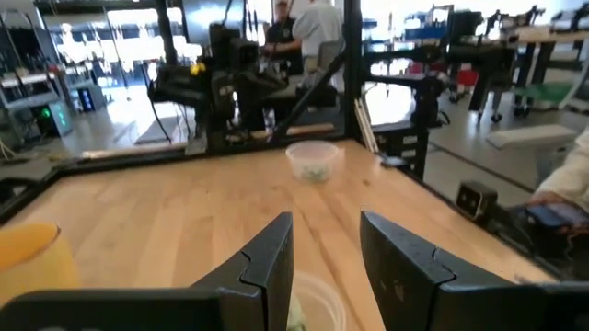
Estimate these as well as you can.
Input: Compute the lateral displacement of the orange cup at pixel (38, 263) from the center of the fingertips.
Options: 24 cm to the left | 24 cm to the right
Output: 24 cm to the left
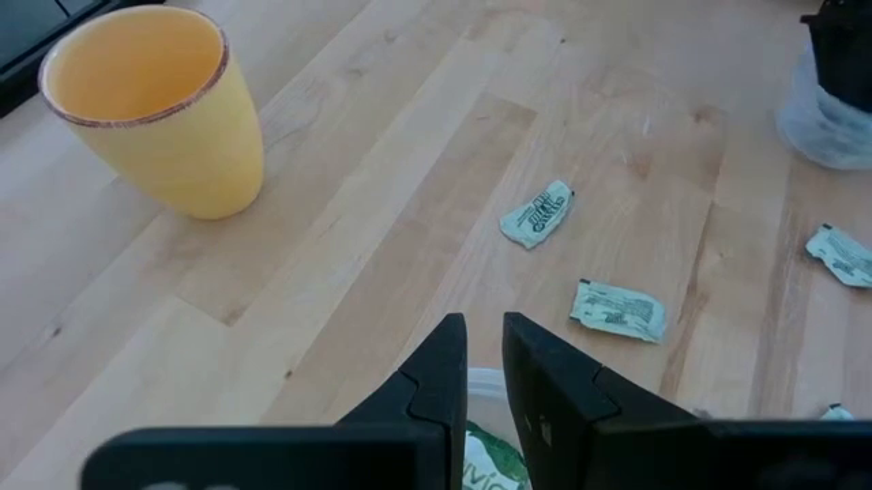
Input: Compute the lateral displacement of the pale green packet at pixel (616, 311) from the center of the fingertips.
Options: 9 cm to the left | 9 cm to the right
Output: 9 cm to the right
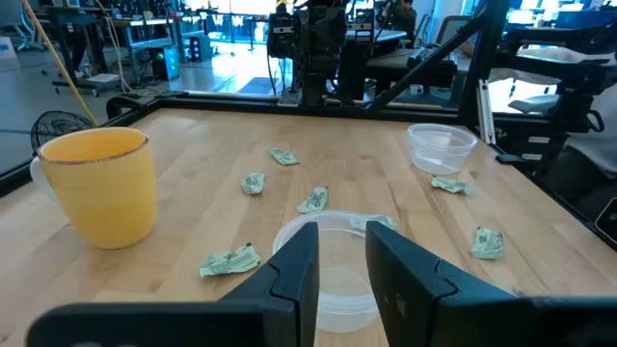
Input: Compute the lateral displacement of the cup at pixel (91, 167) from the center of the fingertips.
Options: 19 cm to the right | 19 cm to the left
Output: 19 cm to the left
